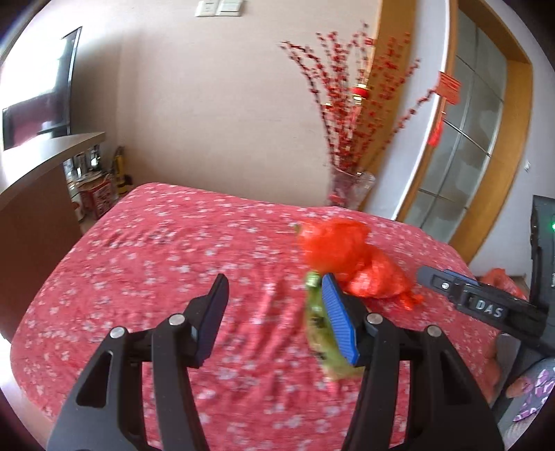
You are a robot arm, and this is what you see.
Tell me the distance between the crumpled red plastic bag seen at [350, 264] and the green foil wrapper seen at [323, 333]. [cm] Don't use digits.
seven centimetres
Tell me the distance between the pink flowered tablecloth seen at [173, 257] and point [95, 264]. [cm] Don't use digits.
ten centimetres
Tell me the distance between point [319, 304] and point [339, 158]. [cm] Don't use digits.
forty-one centimetres
Tell me the distance between point [435, 245] and point [424, 250]. [cm] Don't use digits.
six centimetres
Tell me the distance between point [355, 167] and point [342, 377]. [cm] Don't use digits.
fifty centimetres
From the camera, how far is the crumpled red plastic bag seen at [350, 264] (cm)? Don't use digits.
twenty centimetres
What's the camera's distance to point [95, 264] (cm)? Don't use digits.
eighteen centimetres
